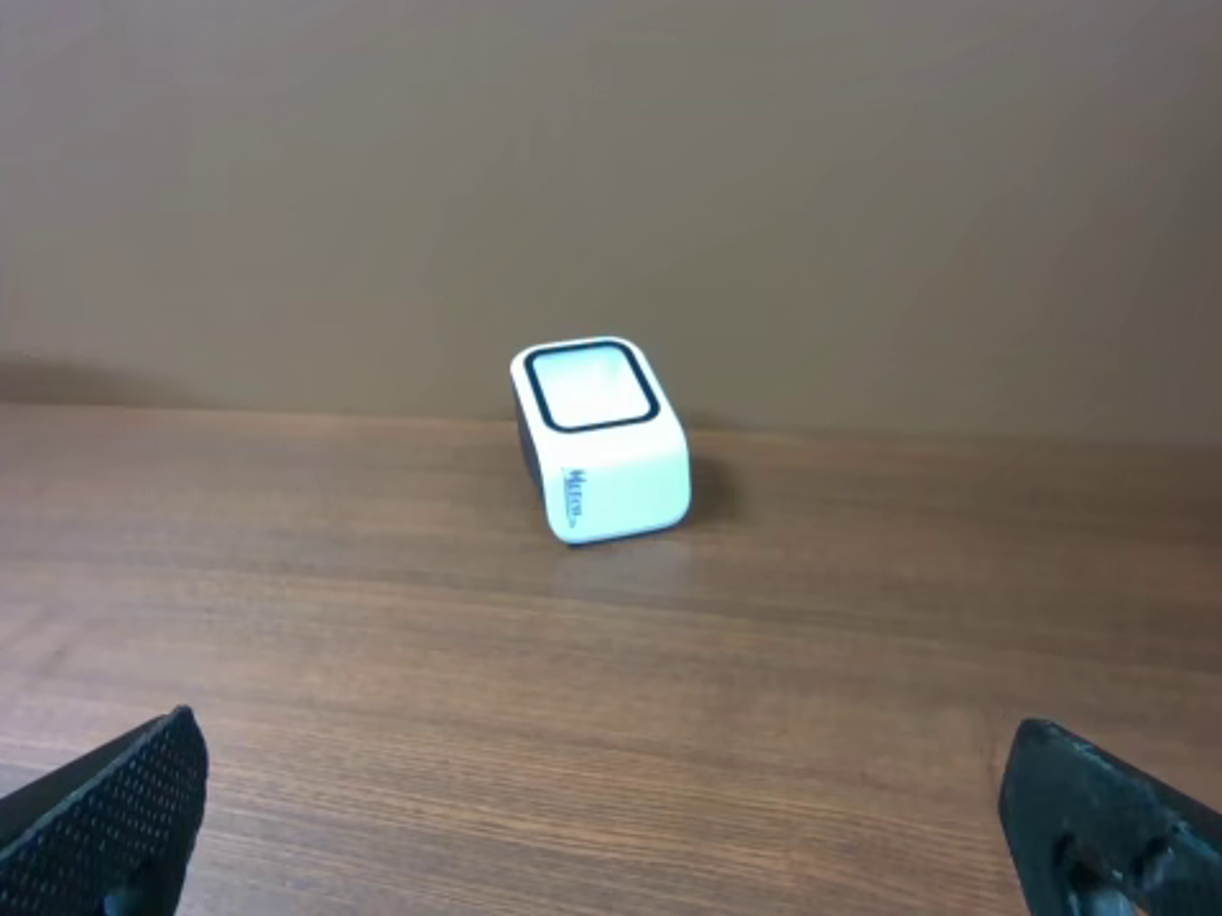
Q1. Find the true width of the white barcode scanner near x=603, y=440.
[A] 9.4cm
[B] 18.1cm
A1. [A]

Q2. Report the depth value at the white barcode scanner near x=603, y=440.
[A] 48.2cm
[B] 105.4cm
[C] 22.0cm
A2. [A]

